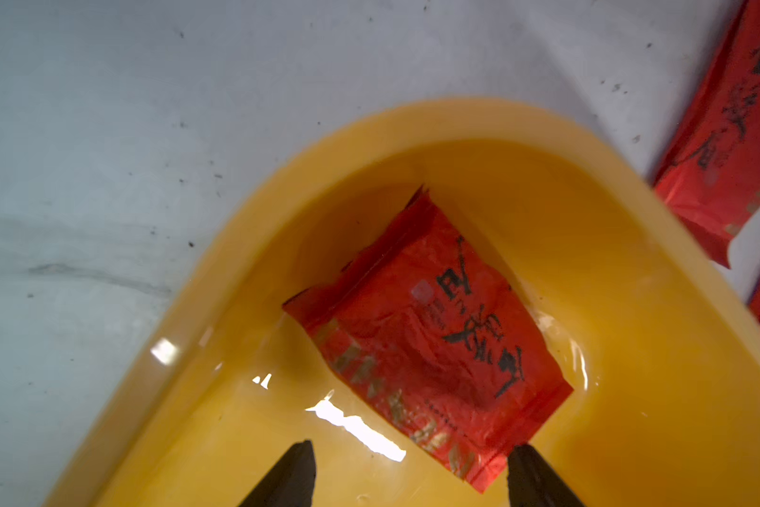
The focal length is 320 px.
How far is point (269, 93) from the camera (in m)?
0.096
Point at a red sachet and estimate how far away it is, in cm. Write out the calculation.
Pixel: (421, 327)
Endpoints: (372, 407), (508, 283)
Apparent span = √((508 - 372)² + (407 - 283)²) = 184 px
Actual span ≈ 5.7 cm
Distance from the camera = focal length · actual span / apparent span = 320 · 5.7 / 184 = 9.9 cm
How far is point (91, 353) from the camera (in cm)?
9.9
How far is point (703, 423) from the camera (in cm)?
10.4
